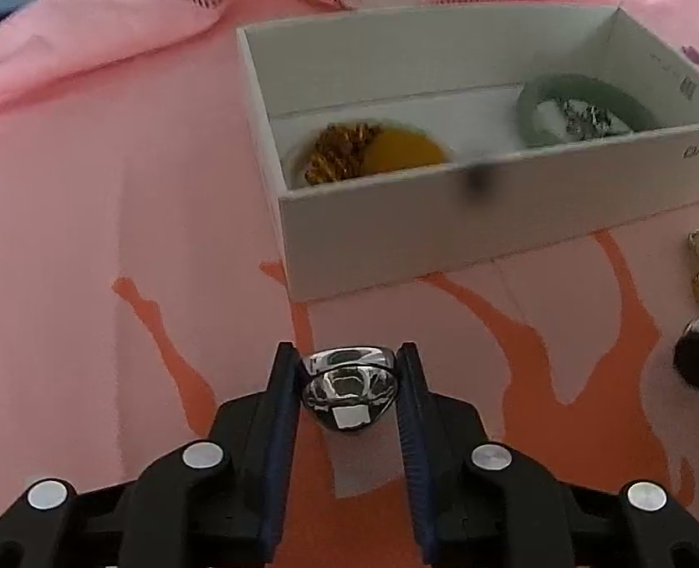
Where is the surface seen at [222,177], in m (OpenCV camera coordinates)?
(-0.048, -0.040, 0.189)

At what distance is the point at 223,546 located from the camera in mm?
70

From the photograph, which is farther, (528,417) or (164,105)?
(164,105)

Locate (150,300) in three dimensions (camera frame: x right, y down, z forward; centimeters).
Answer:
(-6.4, 0.6, 15.7)

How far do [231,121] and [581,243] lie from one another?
0.492 ft

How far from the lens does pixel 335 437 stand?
134mm

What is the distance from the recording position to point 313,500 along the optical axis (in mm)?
124

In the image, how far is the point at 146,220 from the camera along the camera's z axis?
17.6cm

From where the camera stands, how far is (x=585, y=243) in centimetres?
17.4

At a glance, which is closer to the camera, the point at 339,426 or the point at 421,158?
the point at 339,426

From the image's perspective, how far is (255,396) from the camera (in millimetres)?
103

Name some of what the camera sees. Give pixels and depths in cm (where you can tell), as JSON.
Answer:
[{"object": "white box", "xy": [497, 205], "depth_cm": 14.5}, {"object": "green jade bangle", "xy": [584, 107]}, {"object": "silver ring", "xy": [348, 391]}, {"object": "pink cloth", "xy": [11, 205], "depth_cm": 18.0}, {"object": "amber bangle", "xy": [370, 155]}]

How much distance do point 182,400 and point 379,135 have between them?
0.113 meters

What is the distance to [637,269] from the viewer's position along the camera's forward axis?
0.167 metres

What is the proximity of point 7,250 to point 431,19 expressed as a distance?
19.4 centimetres

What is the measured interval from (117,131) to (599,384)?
213mm

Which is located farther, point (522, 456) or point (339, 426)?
point (339, 426)

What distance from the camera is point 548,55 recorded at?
21.6 centimetres
